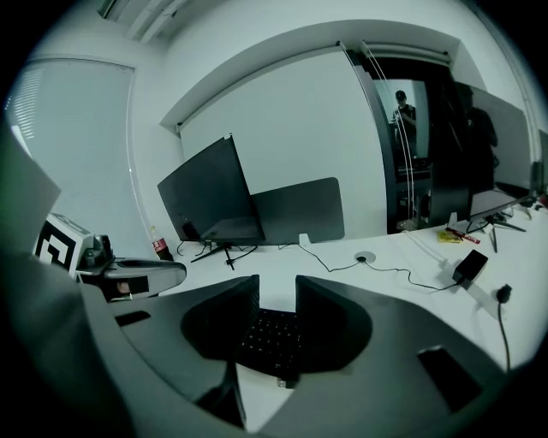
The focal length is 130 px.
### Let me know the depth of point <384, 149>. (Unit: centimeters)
Somewhere near 51.8 centimeters.

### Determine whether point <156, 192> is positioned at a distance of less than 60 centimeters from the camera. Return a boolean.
False

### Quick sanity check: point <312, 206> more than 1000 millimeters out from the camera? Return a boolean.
False

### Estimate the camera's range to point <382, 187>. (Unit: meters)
Maybe 0.523 meters.

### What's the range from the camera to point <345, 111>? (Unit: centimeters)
Its depth is about 47.3 centimeters.

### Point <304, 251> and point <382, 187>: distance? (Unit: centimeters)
The distance is about 49.3 centimeters.

